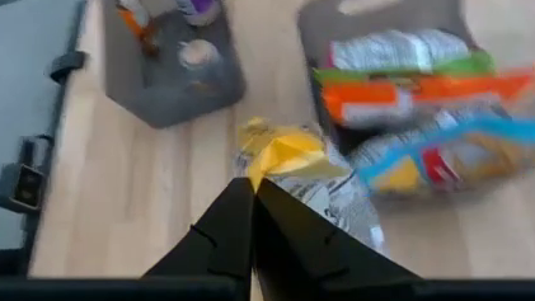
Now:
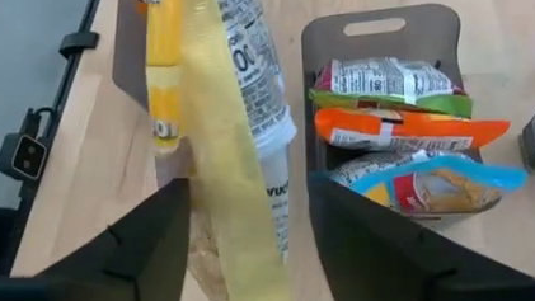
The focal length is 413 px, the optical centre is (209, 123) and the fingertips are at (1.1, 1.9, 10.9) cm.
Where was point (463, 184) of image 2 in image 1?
[498, 146]
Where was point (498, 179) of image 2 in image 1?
out of view
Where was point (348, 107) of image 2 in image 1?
[358, 82]
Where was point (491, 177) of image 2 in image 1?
[530, 133]
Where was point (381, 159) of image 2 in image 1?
[404, 132]
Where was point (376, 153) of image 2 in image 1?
[395, 127]
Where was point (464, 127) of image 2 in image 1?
[489, 83]
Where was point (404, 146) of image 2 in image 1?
[426, 115]
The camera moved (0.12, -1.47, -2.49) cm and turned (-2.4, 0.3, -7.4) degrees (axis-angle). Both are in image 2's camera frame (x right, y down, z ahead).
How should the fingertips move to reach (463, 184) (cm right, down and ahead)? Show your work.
Match in image 1: (498, 146)
Lens distortion: small
Without the rotation = (498, 146) rotated by (2.4, -0.3, 7.4) degrees = (490, 165)
Disparity in x = 490 - 463 = 27 px
Pixels from centre = 490 - 209 = 281 px
Depth = (focal length * move right - pixels from centre * move ahead) / disparity = (413 * 0.12 - 281 * (-2.49)) / 27 = (49.56 - (-699.69)) / 27 = 749.25 / 27 = 27.8 cm
Right of the camera ≈ 17.3 cm
Down from the camera ≈ 4.2 cm
Offset = (right, down, depth) - fingertips = (17.3, 4.2, 27.8) - (1.1, 1.9, 10.9) = (16.2, 2.3, 16.9) cm
Would the fingertips close on that exact spot? no
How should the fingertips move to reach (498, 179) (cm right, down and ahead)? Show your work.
Match in image 1: out of view, so can't triangulate
Depth ≈ 25.6 cm
Right of the camera ≈ 18.2 cm
Down from the camera ≈ 3.5 cm
Offset = (right, down, depth) - fingertips = (18.2, 3.5, 25.6) - (1.1, 1.9, 10.9) = (17.1, 1.6, 14.7) cm
Would the fingertips close on that exact spot? no
